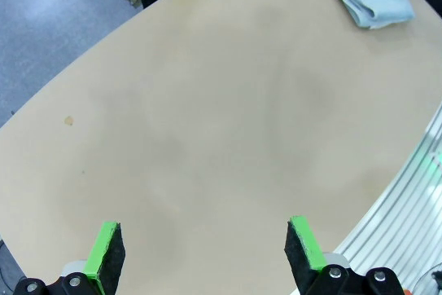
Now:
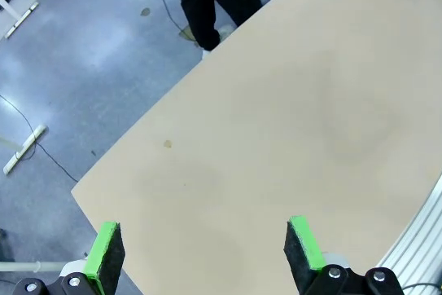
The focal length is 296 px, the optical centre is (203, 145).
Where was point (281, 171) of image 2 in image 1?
[194, 167]
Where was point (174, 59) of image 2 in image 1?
[109, 19]
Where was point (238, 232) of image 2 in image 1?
[139, 234]
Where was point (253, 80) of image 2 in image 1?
[176, 54]
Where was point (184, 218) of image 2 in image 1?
[78, 211]
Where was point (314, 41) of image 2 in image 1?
[257, 17]
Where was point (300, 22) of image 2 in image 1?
out of view
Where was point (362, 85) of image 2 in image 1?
[306, 77]
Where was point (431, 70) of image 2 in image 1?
[388, 72]
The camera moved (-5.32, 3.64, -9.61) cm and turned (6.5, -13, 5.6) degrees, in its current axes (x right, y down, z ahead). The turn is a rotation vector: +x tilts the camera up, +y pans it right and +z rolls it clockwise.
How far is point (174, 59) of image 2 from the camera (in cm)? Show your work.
Match in image 1: (109, 19)
Lens distortion: too large to triangulate
Depth by eye ~ 182.7 cm
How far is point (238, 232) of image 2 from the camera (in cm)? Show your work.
Match in image 1: (139, 234)
Lens distortion: small
Without the rotation = (139, 234) rotated by (-6.5, 13, -5.6) degrees = (217, 273)
Disparity in y = 273 - 232 = 41 px
Pixels from centre = 273 - 145 = 128 px
Depth = (focal length * move down - pixels from centre * move ahead) / disparity = (296 * 3.64 - 128 * (-9.61)) / 41 = (1077.44 - (-1230.08)) / 41 = 2307.52 / 41 = 56.3 cm
